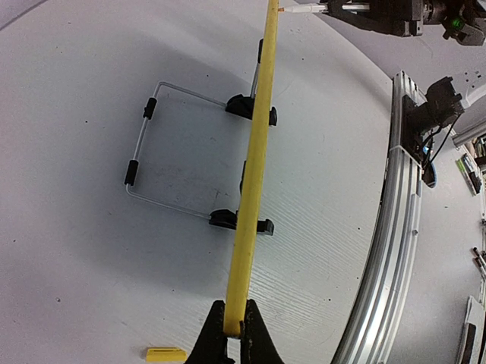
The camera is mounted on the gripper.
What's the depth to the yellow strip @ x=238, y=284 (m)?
0.069 m or so.
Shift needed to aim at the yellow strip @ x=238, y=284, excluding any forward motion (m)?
0.000 m to the right and 0.030 m up should do it.
